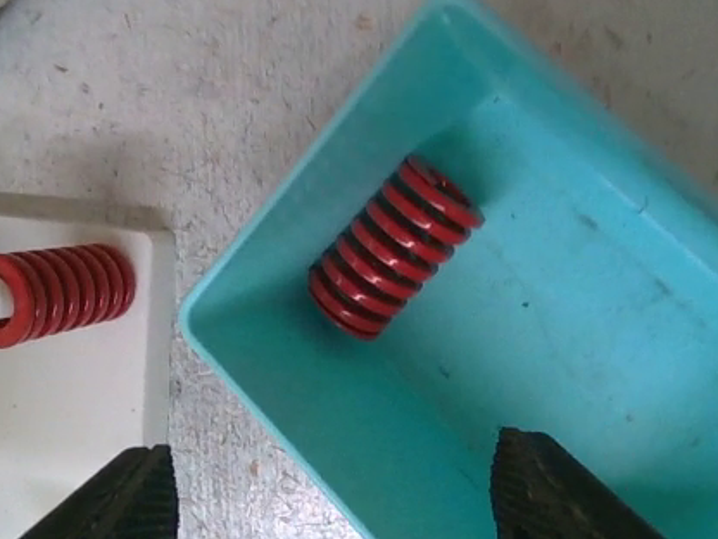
The teal tray located at column 599, row 346 appears at a camera distance of 20.6 cm.
The spot at pixel column 330, row 232 has a depth from the camera of 20.1 cm.
The distance from the camera to the spot at pixel column 102, row 209 comes out to 26.4 cm.
